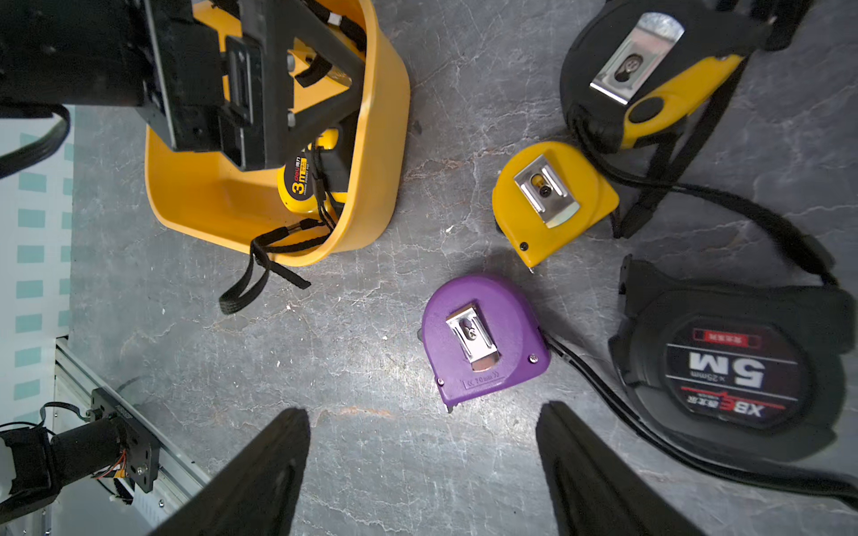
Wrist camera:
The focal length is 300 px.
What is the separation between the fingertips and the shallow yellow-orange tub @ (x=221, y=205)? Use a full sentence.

The gap between the jaw tips and the shallow yellow-orange tub is about 32.7 centimeters.

